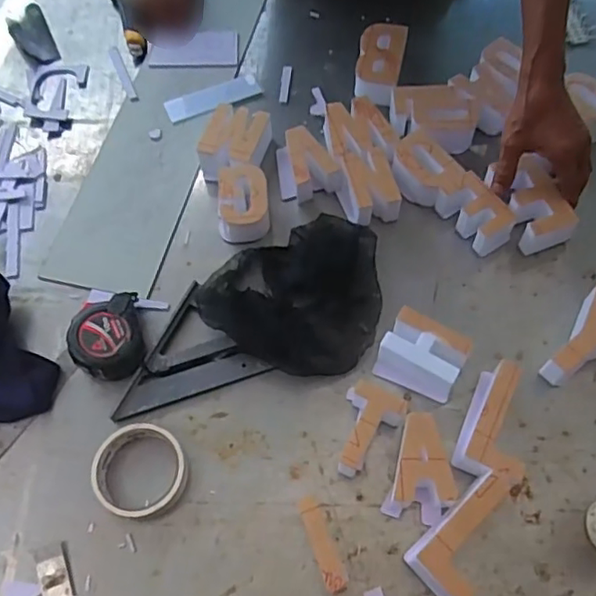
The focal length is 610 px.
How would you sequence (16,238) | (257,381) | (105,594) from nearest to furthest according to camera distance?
(105,594)
(257,381)
(16,238)

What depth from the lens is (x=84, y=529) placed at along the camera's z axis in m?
0.60

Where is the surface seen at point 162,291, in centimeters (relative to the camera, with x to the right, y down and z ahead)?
(-16.1, -0.8, 73.0)

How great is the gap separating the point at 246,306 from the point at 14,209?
13.67 inches

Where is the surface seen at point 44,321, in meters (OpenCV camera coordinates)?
(-0.298, 0.028, 0.722)

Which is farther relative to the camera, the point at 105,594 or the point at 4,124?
the point at 4,124

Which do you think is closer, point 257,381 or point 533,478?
point 533,478

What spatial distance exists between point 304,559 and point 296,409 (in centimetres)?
14.9

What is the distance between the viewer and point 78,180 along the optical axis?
810 millimetres

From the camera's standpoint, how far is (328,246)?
0.71 metres

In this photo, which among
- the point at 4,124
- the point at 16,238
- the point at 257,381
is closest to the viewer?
the point at 257,381

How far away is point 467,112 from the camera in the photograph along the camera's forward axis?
0.78m

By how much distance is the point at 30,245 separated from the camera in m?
0.77

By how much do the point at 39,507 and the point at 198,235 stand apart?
352 millimetres

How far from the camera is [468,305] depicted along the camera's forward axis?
2.329 feet

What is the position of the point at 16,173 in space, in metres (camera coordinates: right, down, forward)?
(-0.375, -0.167, 0.820)

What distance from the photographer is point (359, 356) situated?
0.67m

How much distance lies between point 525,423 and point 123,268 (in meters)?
0.49

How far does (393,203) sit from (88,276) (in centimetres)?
37.6

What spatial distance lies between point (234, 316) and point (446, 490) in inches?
11.25

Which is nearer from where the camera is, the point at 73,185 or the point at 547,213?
the point at 547,213

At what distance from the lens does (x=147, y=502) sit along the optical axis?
608 mm

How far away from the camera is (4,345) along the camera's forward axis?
0.67m
